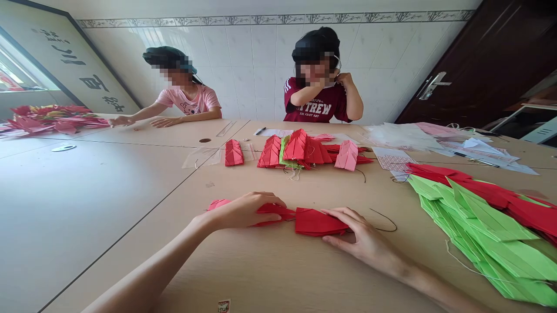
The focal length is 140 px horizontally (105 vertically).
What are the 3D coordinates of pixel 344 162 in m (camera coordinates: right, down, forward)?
(0.227, 0.021, 0.442)

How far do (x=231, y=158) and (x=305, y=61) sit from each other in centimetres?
68.3

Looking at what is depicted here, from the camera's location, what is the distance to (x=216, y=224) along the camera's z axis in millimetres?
200

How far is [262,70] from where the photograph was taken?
4.916ft

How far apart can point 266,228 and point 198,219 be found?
0.129 m

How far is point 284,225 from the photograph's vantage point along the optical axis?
0.880 feet

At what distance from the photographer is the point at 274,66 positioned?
1.461 metres

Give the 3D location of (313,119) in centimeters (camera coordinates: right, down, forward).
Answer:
(26.7, -33.8, 91.9)

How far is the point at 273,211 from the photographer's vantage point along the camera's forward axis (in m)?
0.272

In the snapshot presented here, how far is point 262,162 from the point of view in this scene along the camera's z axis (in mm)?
438

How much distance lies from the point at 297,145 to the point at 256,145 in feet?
0.728

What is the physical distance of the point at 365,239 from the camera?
206 millimetres

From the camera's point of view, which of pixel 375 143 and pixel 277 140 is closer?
pixel 277 140

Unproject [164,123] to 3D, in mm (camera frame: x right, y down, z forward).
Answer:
(-649, -268, 813)

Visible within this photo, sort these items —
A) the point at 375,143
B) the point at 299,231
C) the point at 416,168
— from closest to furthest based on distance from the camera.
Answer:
the point at 299,231
the point at 416,168
the point at 375,143

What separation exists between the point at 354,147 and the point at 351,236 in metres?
0.388

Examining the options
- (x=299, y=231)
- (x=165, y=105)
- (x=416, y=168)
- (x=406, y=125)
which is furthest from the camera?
(x=165, y=105)

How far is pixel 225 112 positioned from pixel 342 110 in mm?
1708

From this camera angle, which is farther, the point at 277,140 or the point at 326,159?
the point at 277,140

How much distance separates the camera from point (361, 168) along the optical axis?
0.454 meters

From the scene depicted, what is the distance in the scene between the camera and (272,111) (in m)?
1.914

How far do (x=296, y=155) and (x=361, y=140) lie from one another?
0.459 meters

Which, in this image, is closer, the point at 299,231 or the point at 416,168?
the point at 299,231
